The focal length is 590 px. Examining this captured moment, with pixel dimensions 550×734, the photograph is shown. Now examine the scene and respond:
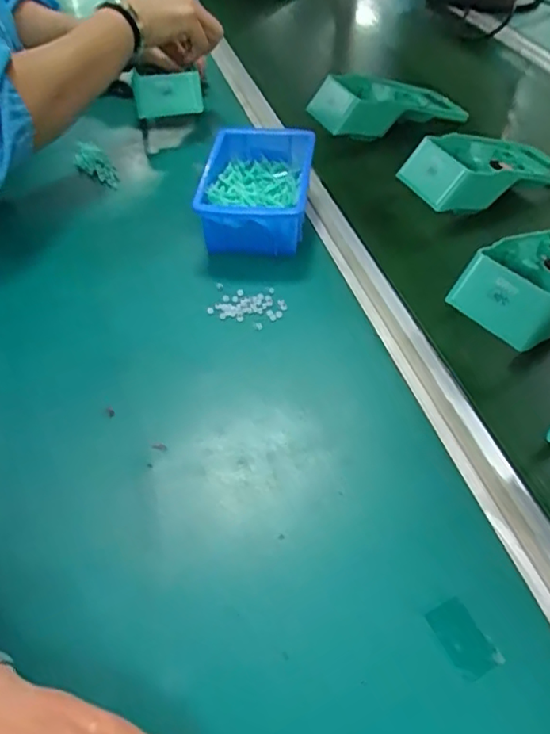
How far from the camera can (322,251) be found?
0.537 meters

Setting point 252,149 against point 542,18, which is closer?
point 252,149

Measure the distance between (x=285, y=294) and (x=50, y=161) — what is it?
12.19 inches

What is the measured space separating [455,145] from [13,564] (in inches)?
22.02

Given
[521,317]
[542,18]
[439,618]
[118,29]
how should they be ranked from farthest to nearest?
[542,18]
[118,29]
[521,317]
[439,618]

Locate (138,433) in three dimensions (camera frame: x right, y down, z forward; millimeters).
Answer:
(-95, 46, 409)

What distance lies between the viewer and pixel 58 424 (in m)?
0.419

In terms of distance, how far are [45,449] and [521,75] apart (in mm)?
888

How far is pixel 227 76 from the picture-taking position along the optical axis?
0.793 m

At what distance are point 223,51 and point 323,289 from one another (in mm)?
441

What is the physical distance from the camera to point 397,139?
674 mm

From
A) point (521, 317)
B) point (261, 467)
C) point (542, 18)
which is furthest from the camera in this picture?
point (542, 18)

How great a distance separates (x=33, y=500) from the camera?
14.76 inches

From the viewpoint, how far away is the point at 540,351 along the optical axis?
1.538ft

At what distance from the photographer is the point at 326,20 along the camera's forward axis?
1.339 m

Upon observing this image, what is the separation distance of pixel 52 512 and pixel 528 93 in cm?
90.7

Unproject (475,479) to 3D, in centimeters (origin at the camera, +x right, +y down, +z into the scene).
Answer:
(13.1, 7.3, 38.4)

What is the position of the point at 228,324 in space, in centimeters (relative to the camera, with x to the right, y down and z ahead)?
(-3.8, -3.5, 48.7)

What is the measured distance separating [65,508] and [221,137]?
0.384 m

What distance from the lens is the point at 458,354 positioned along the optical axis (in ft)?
1.548

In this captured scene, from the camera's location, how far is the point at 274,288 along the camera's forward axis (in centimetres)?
50.9

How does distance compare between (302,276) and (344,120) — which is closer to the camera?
(302,276)

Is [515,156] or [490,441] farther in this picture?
[515,156]
